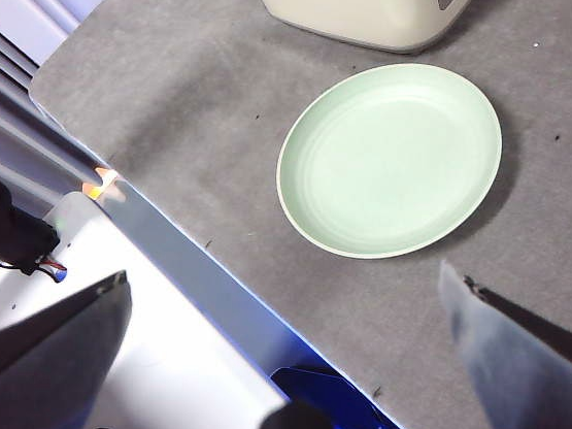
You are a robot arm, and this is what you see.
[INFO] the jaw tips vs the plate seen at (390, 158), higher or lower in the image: lower
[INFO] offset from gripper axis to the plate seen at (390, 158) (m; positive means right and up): +0.093, -0.052
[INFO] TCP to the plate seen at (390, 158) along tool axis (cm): 29.3
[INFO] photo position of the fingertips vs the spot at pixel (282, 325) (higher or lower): higher
